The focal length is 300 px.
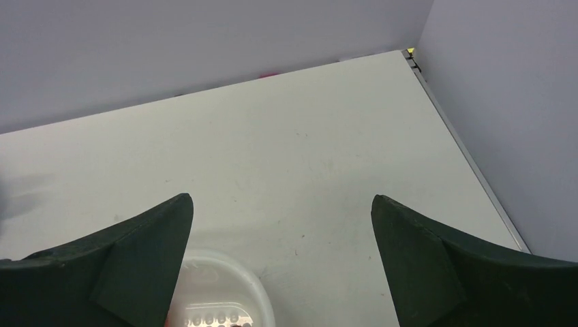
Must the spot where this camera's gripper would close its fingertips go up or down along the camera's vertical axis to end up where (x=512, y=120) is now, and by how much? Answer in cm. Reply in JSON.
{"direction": "up", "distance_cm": 8.3}

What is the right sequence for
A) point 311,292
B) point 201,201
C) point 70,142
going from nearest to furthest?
point 311,292 < point 201,201 < point 70,142

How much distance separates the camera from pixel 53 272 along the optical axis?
0.059 m

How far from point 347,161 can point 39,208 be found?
1.878 ft

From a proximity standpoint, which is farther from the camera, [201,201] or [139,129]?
[139,129]

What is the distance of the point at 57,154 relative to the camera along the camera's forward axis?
594 mm

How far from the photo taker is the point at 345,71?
65.5 centimetres

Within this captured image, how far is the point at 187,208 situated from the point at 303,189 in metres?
0.385

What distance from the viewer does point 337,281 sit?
0.439 metres

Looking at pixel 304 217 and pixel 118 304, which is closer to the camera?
pixel 118 304

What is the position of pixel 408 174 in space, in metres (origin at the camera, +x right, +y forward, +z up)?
(0.214, 0.517, -0.020)

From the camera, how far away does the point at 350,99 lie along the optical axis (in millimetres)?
613

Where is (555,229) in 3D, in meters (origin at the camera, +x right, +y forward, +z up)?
(0.380, 0.412, -0.094)

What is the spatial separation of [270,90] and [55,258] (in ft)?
1.980

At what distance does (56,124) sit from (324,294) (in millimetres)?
656

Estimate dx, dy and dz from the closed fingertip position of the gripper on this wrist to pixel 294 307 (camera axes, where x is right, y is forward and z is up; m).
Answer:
(0.015, 0.276, -0.190)

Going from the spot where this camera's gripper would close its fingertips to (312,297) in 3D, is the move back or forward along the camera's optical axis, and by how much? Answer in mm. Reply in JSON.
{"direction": "forward", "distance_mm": 281}

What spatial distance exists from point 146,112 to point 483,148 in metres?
0.668

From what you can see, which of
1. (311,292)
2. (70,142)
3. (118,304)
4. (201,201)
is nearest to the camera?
(118,304)

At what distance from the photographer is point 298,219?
1.610 ft

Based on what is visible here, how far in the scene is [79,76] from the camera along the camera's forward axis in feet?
1.870

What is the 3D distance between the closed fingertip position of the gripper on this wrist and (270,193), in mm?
371

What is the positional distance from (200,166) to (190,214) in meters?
0.425

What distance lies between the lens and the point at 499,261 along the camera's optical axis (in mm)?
63

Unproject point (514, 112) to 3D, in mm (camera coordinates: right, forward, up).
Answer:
(347, 444, 78)

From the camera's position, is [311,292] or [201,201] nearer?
[311,292]

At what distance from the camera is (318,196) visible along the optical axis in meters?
0.509
